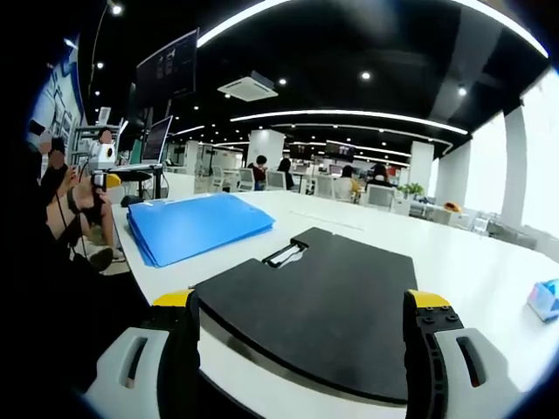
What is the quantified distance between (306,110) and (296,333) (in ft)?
17.172

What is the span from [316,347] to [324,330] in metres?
0.025

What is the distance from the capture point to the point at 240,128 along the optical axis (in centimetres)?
566.0

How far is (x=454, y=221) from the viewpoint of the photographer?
233.7 centimetres

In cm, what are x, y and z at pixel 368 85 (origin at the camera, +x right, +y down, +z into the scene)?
(140.3, -253.6, 288.6)

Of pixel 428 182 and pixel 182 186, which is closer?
pixel 182 186

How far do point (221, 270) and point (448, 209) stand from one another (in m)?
3.740

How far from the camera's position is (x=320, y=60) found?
233.7 cm

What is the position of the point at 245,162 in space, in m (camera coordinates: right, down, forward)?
(-1.746, -1.636, 5.822)

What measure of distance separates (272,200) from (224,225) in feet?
1.713

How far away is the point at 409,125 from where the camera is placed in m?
4.340

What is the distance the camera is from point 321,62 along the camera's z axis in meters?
2.388

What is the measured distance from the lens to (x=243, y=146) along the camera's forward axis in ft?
19.005

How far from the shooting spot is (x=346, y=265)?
0.283 m

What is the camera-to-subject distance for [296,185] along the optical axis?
385.6cm

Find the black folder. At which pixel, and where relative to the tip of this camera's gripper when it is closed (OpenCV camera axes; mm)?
[319, 297], offset (13, 44, 69)

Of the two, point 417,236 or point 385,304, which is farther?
point 417,236

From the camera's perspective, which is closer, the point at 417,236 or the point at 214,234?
the point at 214,234
